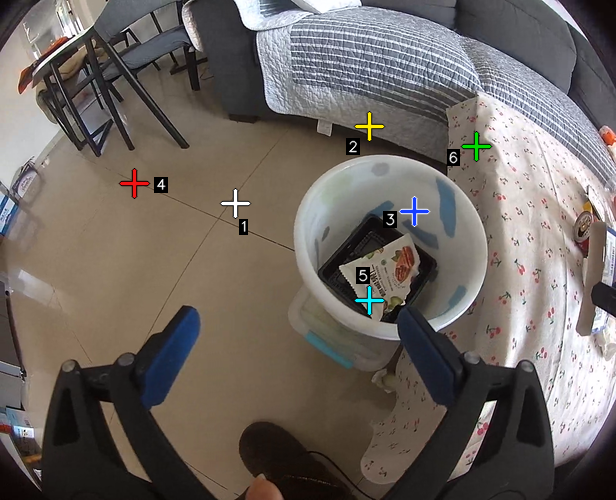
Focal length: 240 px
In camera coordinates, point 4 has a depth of 28.6 inches.
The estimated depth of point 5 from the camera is 9.4 inches.
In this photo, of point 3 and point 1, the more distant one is point 1.
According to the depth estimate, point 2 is 21.4 inches from the camera.
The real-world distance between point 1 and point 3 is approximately 18.5 inches.
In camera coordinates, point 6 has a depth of 10.1 inches.
